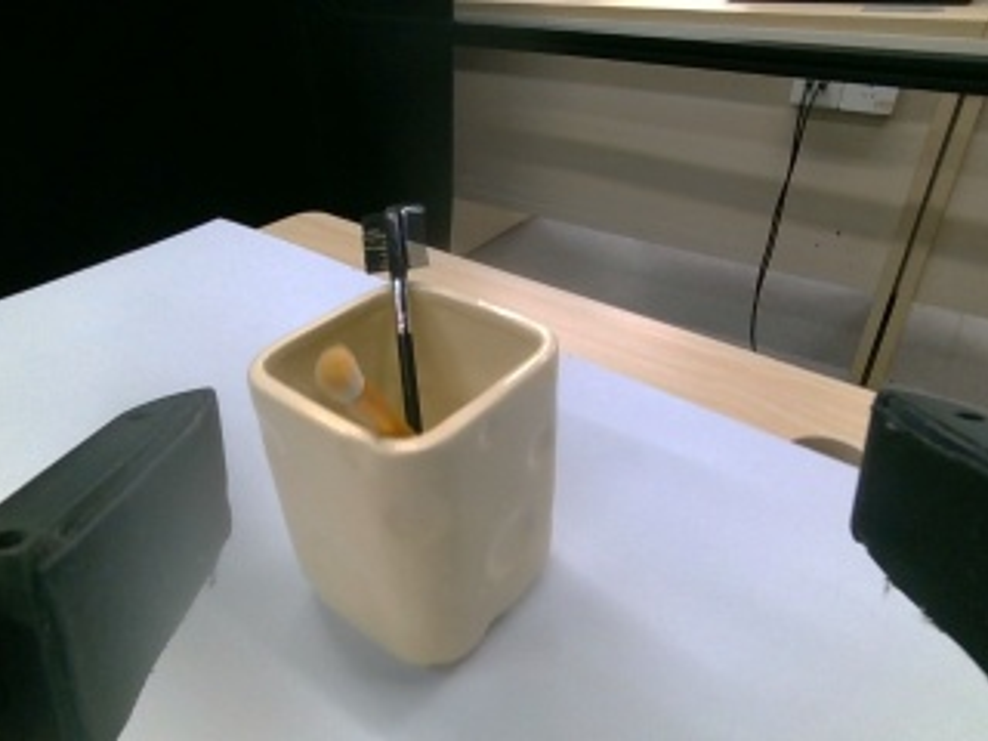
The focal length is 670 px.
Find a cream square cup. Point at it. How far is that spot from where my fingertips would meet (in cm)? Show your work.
Where the fingertips would meet: at (533, 419), depth ≈ 11.2 cm
Cream square cup: at (415, 514), depth ≈ 19.5 cm
Forward = object depth - fingertip depth = 19.5 - 11.2 = 8.3 cm
Right of the fingertips ≈ -2.8 cm
Down from the fingertips ≈ 3.4 cm
Distance = √(forward² + right² + down²) = √(8.3² + (-2.8)² + 3.4²) = 9.4 cm
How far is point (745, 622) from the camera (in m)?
0.26
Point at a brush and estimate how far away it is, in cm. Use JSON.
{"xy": [338, 375], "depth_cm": 15.9}
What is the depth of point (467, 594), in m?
0.23
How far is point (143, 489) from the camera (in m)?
0.07
